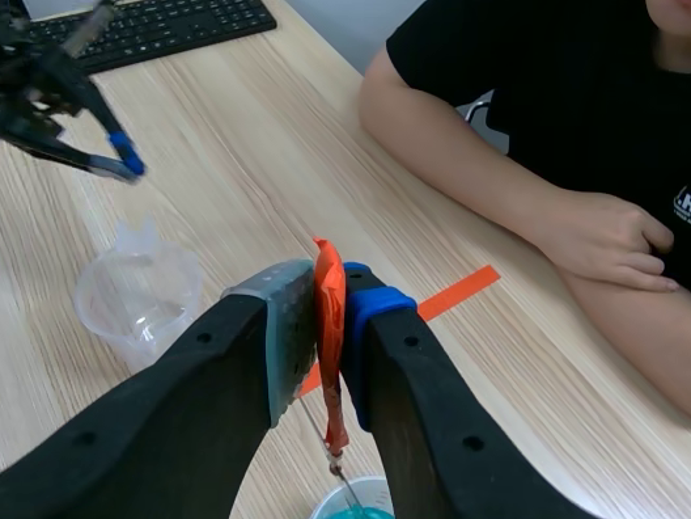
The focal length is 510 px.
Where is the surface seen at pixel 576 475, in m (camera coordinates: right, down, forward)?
(0.199, 0.186, 0.424)

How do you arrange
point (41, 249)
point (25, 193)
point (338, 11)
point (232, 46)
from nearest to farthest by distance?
point (41, 249) → point (25, 193) → point (232, 46) → point (338, 11)

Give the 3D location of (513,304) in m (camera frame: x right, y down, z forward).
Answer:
(0.173, 0.046, 0.517)

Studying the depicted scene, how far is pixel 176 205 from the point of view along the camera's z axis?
0.570 m

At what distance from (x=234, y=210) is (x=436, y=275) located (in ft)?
0.755

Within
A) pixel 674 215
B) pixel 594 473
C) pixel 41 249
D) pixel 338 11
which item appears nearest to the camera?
pixel 594 473

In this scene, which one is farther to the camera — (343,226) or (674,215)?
(343,226)

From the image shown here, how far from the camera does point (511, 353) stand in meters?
0.486

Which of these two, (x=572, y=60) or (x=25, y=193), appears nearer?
(x=572, y=60)

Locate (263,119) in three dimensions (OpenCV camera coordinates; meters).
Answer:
(-0.102, -0.176, 0.655)

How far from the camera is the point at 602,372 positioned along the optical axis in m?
0.478

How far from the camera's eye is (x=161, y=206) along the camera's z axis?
0.567 metres

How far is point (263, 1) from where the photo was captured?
0.805m

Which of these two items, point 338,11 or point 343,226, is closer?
point 343,226

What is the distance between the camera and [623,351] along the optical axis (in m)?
0.481

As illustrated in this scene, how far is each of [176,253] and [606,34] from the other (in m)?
0.421

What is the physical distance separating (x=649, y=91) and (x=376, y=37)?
0.564 metres

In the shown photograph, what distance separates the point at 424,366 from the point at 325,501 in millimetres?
340

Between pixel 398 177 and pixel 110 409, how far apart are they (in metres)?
0.561

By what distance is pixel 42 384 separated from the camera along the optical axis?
17.66 inches

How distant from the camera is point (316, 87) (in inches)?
27.46

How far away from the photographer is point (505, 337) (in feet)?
1.625

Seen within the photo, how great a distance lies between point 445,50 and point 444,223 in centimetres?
18.2
